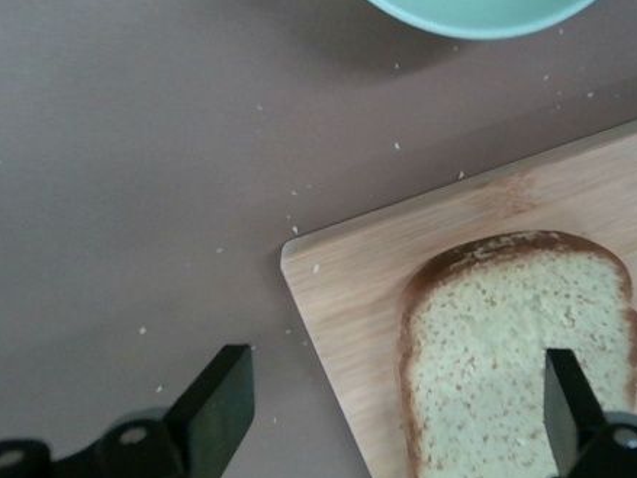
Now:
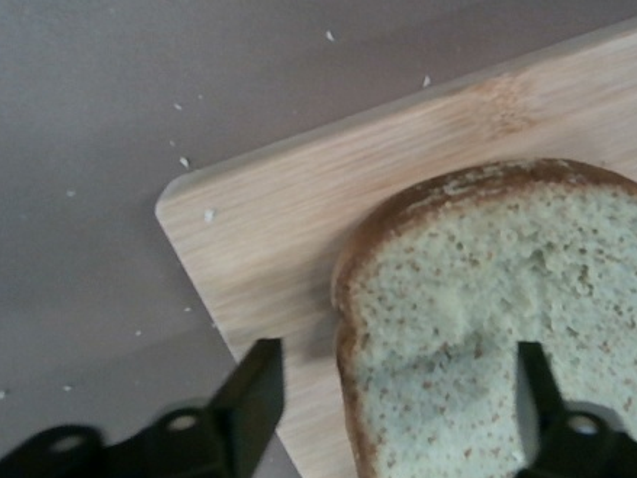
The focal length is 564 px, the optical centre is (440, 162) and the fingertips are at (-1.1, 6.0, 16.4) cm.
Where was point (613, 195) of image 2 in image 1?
[588, 258]
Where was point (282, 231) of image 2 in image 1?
[363, 279]
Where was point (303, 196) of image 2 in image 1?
[379, 255]
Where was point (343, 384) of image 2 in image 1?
[402, 386]
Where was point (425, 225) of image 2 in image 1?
[462, 278]
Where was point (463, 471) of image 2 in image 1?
[482, 452]
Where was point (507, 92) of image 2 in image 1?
[517, 186]
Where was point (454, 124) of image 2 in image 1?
[481, 207]
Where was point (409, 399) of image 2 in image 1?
[446, 397]
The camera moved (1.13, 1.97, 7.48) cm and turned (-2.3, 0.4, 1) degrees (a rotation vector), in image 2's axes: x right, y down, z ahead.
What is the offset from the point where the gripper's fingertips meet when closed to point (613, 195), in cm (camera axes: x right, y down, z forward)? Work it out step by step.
Match in image 1: (588, 258)
Lens distortion: small
Without the rotation = (588, 258) rotated by (2.3, -0.4, -1) degrees = (584, 232)
Parallax in y = 232 − 195 = 37 px
Pixels from centre = 232 − 162 = 70 px
Depth = (focal length × move down − pixels from centre × move ahead) ÷ parallax = (564 × 1.97 − 70 × 7.48) ÷ 37 = (1111.08 − 523.6) ÷ 37 = 587.48 ÷ 37 = 15.9 cm
Right of the camera = (x − centre x) × depth ÷ focal length = (613 − 440) × 15.9 ÷ 564 = 4.9 cm
Down from the camera = (y − centre y) × depth ÷ focal length = (195 − 162) × 15.9 ÷ 564 = 0.9 cm
From the fingertips = (right, down, depth) − fingertips = (4.9, 0.9, 15.9) − (-1.1, 6.0, 16.4) = (6.0, -5.1, -0.5) cm
Between the fingers? no
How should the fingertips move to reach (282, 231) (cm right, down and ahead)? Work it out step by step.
Match in image 1: (363, 279)
Lens distortion: small
Without the rotation = (363, 279) rotated by (2.3, -0.4, -1) degrees = (361, 257)
Parallax in x = 361 − 282 = 79 px
Pixels from centre = 361 − 440 = -79 px
Depth = (focal length × move right − pixels from centre × move ahead) ÷ parallax = (564 × 1.13 − (-79) × 7.48) ÷ 79 = (637.32 − (-590.92)) ÷ 79 = 1228.24 ÷ 79 = 15.5 cm
Right of the camera = (x − centre x) × depth ÷ focal length = (282 − 440) × 15.5 ÷ 564 = -4.3 cm
Down from the camera = (y − centre y) × depth ÷ focal length = (231 − 162) × 15.5 ÷ 564 = 1.9 cm
From the fingertips = (right, down, depth) − fingertips = (-4.3, 1.9, 15.5) − (-1.1, 6.0, 16.4) = (-3.2, -4.1, -0.9) cm
Between the fingers? no
